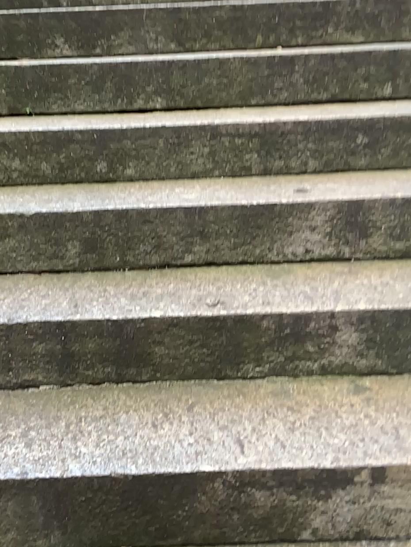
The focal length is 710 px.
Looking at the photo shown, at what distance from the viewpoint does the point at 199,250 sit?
5.82 feet

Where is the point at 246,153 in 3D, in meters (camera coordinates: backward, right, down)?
(-2.10, 0.12, -0.36)

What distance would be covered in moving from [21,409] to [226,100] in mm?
1277

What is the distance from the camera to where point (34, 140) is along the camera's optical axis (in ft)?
6.75

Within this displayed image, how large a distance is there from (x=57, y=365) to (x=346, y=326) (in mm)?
638

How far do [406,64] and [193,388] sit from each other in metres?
1.49

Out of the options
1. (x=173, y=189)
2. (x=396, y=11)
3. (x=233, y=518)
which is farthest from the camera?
(x=396, y=11)

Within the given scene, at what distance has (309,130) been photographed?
7.19 feet

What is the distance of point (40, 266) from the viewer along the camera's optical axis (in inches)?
69.7

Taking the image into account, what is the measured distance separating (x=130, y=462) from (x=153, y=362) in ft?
0.98

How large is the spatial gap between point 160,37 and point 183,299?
1.30 meters

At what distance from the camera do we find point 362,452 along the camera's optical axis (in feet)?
4.29

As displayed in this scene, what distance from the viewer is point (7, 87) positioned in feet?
7.57

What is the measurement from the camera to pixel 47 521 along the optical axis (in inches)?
51.4

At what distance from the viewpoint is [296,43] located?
2524mm

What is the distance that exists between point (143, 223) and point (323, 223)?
453mm

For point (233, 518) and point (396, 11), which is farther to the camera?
point (396, 11)

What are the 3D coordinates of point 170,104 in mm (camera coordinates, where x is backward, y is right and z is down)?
(-2292, -115, -555)

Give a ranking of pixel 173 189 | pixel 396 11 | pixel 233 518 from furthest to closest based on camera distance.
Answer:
1. pixel 396 11
2. pixel 173 189
3. pixel 233 518

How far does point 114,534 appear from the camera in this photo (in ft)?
4.33

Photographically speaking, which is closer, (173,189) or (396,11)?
(173,189)

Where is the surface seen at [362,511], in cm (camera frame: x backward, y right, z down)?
(-131, 29, 43)
